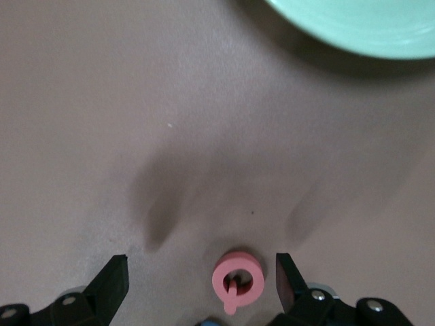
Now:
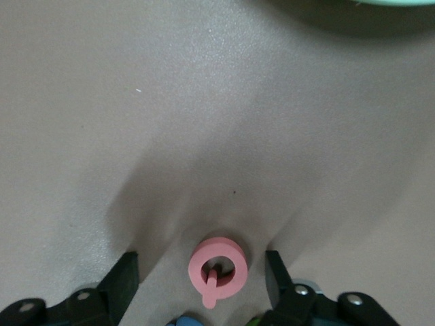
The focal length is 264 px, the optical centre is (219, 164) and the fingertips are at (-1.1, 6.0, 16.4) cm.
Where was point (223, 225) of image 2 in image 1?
[241, 241]
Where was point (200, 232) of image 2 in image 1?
[221, 246]
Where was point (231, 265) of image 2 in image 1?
[249, 277]
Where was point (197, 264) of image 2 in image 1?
[220, 275]
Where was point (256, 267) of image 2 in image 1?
[271, 278]
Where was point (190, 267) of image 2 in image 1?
[214, 278]
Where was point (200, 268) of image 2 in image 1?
[222, 279]
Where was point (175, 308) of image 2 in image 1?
[199, 314]
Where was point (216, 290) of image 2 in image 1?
[236, 298]
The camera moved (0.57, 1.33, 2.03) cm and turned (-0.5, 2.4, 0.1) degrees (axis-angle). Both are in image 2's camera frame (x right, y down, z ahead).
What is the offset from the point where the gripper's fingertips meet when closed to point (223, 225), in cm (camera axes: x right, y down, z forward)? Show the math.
In image 1: (241, 241)
Lens distortion: small
Corrected for the turn = (241, 241) rotated by (0.5, -2.4, -0.1) degrees = (230, 238)
Shift in y = 238 − 225 = 13 px
Pixels from centre = 238 − 164 = 74 px
Depth = (focal length × move down − pixels from centre × move ahead) ÷ shift = (264 × 1.33 − 74 × 2.03) ÷ 13 = (351.12 − 150.22) ÷ 13 = 200.9 ÷ 13 = 15.5 cm
Right of the camera = (x − centre x) × depth ÷ focal length = (223 − 219) × 15.5 ÷ 264 = 0.2 cm
Down from the camera = (y − centre y) × depth ÷ focal length = (225 − 164) × 15.5 ÷ 264 = 3.6 cm
From the fingertips = (right, down, depth) − fingertips = (0.2, 3.6, 15.5) − (-1.1, 6.0, 16.4) = (1.3, -2.4, -0.9) cm
Is that point where the fingertips would close? no
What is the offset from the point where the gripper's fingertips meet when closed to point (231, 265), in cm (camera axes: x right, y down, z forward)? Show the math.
In image 1: (249, 277)
Lens distortion: small
Corrected for the turn = (249, 277) rotated by (0.5, -2.4, -0.1) degrees = (238, 274)
Shift in y = 274 − 265 = 9 px, too small to triangulate
Depth ≈ 15.2 cm
Right of the camera = (x − centre x) × depth ÷ focal length = (231 − 219) × 15.2 ÷ 264 = 0.7 cm
Down from the camera = (y − centre y) × depth ÷ focal length = (265 − 164) × 15.2 ÷ 264 = 5.8 cm
From the fingertips = (right, down, depth) − fingertips = (0.7, 5.8, 15.2) − (-1.1, 6.0, 16.4) = (1.8, -0.2, -1.2) cm
Is that point where the fingertips would close? yes
